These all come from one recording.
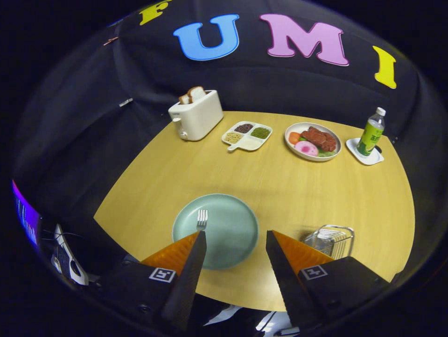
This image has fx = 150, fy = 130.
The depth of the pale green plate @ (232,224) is 324mm.
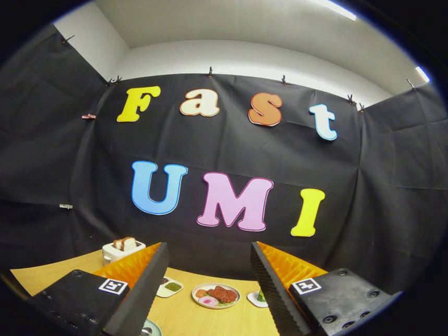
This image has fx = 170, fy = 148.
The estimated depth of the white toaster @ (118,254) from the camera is 513mm.
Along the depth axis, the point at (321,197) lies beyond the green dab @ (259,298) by 299mm.
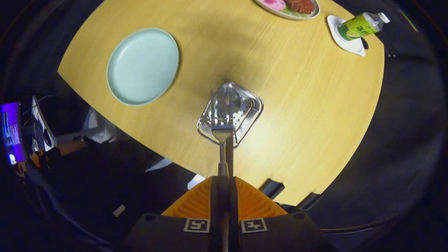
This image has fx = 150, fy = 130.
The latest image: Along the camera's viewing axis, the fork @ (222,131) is 175mm out.
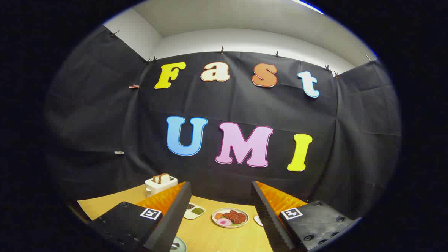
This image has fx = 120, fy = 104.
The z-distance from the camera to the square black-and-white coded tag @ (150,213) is 49mm.
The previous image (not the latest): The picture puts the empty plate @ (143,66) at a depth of 296mm.
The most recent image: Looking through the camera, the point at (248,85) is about 796mm away.
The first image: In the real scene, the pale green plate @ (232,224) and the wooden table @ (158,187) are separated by 286mm, point to point.
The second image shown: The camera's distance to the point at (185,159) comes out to 849mm.
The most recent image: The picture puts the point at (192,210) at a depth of 528mm.
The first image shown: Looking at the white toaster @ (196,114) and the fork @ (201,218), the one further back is the white toaster.
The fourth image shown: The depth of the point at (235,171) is 754mm.
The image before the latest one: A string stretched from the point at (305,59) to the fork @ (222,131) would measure 286mm.
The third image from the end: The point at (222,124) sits 857mm from the camera.
